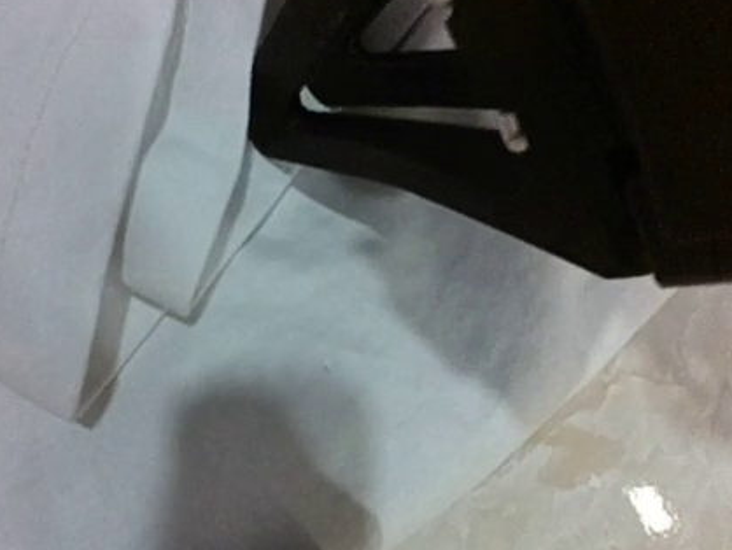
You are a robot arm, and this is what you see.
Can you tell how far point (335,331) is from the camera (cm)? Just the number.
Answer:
11.4
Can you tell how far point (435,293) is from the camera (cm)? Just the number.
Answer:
12.1
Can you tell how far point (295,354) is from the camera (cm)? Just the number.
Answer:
11.2
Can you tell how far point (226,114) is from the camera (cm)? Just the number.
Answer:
10.5
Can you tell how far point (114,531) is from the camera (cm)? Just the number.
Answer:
10.3
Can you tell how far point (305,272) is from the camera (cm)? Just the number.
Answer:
11.3
